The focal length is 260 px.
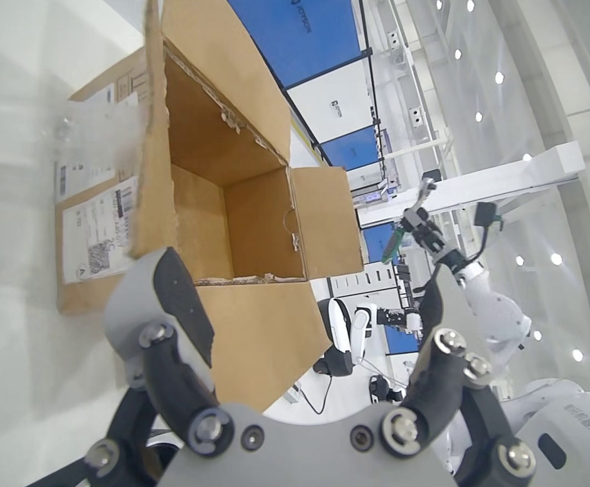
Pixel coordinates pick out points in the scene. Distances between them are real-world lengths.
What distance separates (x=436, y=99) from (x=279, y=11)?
15.992 feet

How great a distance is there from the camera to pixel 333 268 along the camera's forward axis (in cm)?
48.8

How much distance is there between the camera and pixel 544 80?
3.628 meters

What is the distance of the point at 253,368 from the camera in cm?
24.4

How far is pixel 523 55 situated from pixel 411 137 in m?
2.252

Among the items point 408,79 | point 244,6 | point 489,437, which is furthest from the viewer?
point 408,79

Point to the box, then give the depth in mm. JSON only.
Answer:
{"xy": [258, 131], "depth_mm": 409}

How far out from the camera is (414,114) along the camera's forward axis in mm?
5505

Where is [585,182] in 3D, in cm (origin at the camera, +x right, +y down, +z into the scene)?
(429.6, -91.6, 338.5)

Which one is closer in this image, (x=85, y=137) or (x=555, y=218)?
(x=85, y=137)

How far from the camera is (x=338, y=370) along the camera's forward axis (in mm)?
2310

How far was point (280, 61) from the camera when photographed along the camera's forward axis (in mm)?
2630

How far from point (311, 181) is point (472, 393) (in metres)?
0.483

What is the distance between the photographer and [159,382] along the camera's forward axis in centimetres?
6.9

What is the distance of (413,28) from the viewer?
5.468 metres

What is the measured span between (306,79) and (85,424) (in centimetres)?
331.0

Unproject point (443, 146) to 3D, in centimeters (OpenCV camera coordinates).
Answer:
(329.4, -216.0, 563.3)

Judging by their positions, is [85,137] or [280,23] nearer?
[85,137]
